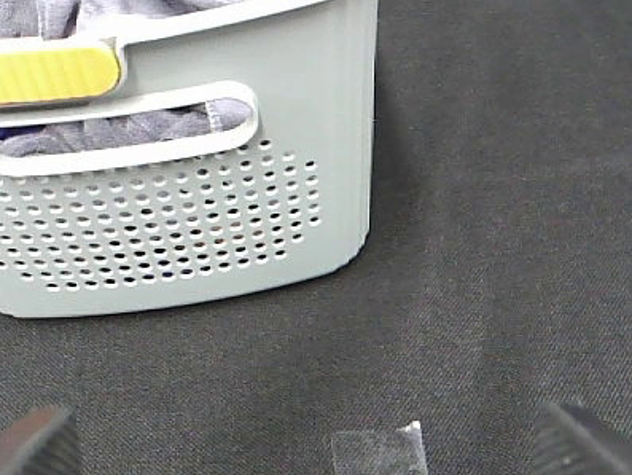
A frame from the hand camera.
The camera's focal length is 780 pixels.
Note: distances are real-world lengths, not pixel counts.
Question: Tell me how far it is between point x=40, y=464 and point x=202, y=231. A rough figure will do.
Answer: Point x=40, y=464 and point x=202, y=231 are 12in apart.

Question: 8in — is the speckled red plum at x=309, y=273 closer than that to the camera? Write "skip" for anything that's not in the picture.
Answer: skip

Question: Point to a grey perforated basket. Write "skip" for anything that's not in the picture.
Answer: x=161, y=212

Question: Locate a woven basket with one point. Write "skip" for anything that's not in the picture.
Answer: skip

